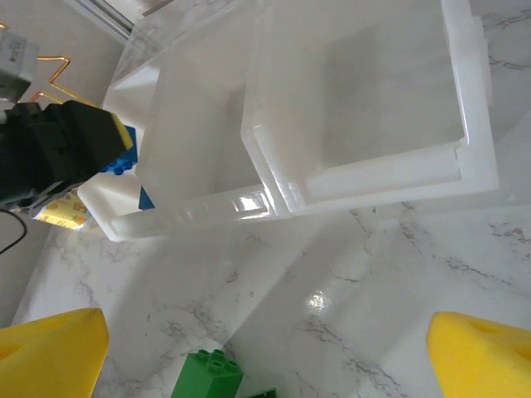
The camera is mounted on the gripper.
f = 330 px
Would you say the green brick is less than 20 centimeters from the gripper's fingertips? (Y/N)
Y.
